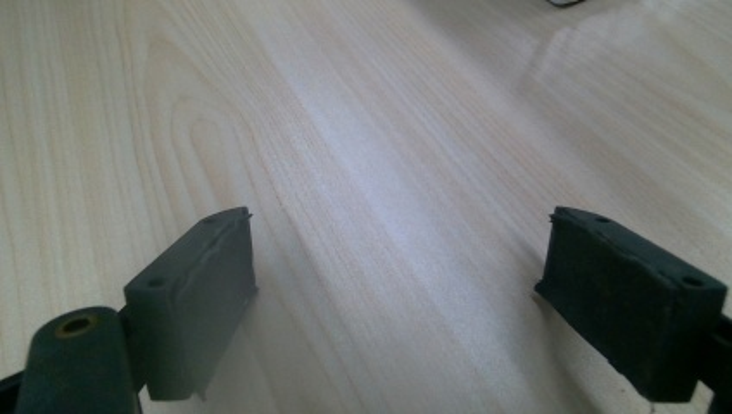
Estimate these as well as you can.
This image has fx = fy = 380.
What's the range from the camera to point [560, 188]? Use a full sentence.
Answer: The camera sees point [560, 188] at a depth of 15.9 cm.
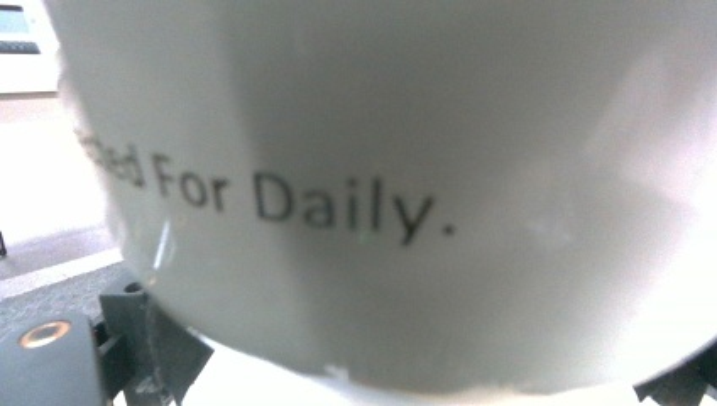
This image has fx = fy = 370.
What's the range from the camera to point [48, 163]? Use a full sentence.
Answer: The camera sees point [48, 163] at a depth of 124.1 cm.
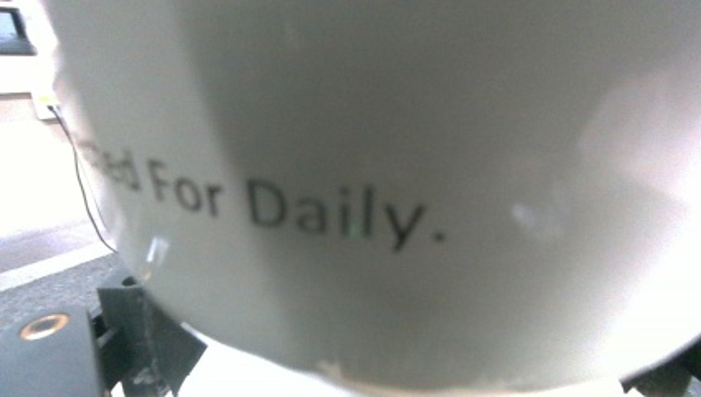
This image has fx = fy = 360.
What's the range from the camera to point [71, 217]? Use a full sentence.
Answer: The camera sees point [71, 217] at a depth of 141.9 cm.
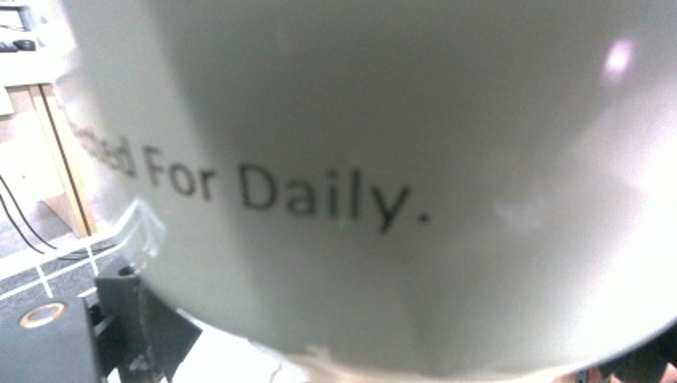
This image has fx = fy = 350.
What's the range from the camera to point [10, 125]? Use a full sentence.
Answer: The camera sees point [10, 125] at a depth of 121.8 cm.
